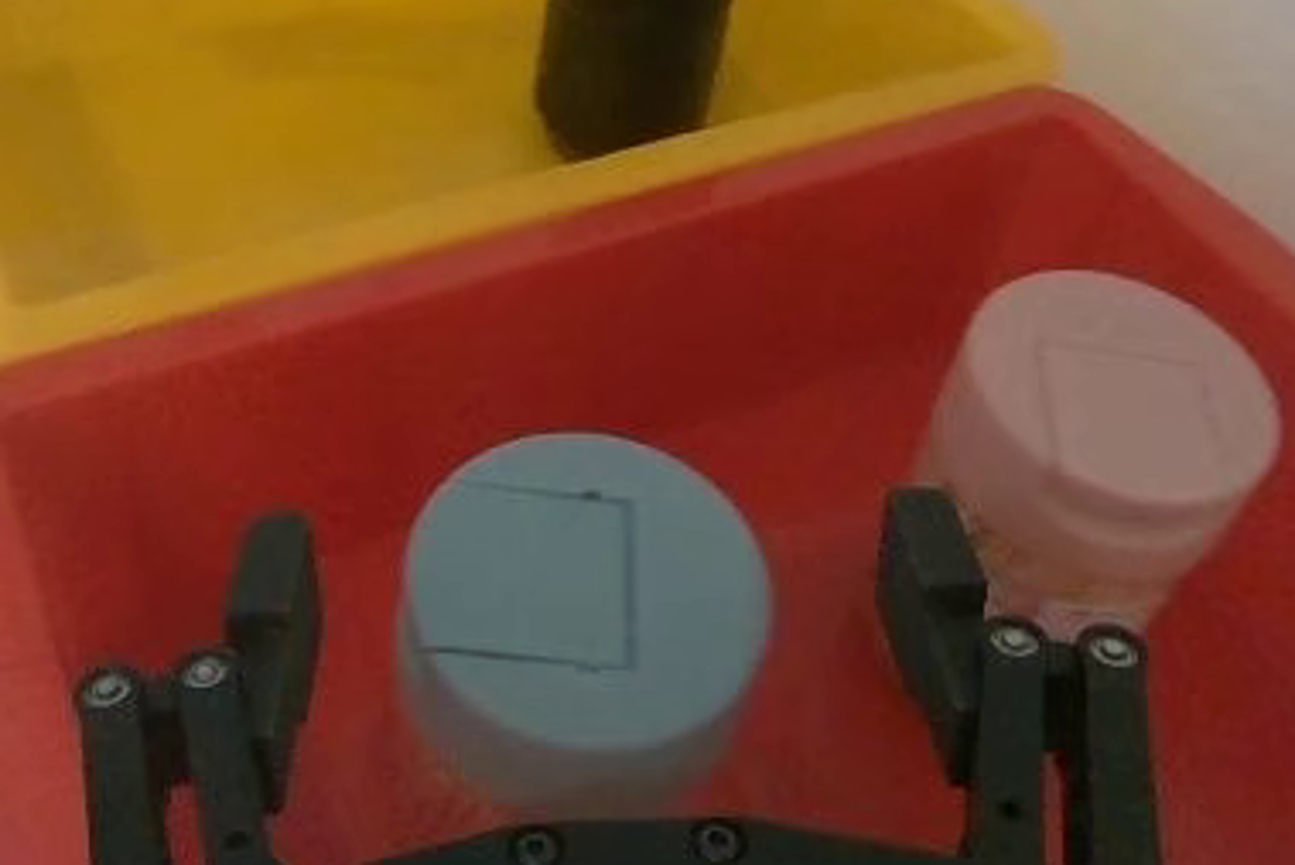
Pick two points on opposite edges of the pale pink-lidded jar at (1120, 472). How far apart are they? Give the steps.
Real size ~ 4.7 cm
Edge pixels: (960, 349), (1212, 542)
Apparent size = sqrt((1212 - 960)**2 + (542 - 349)**2) = 317 px
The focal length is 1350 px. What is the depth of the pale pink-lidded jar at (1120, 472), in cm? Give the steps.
Distance = focal length * real size / apparent size = 1350 * 4.7 / 317 = 20.0 cm
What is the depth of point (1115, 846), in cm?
12.9
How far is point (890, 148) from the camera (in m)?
0.276
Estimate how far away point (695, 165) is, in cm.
26.4
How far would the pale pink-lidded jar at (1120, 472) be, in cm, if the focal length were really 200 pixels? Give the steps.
Distance = focal length * real size / apparent size = 200 * 4.7 / 317 = 3.0 cm
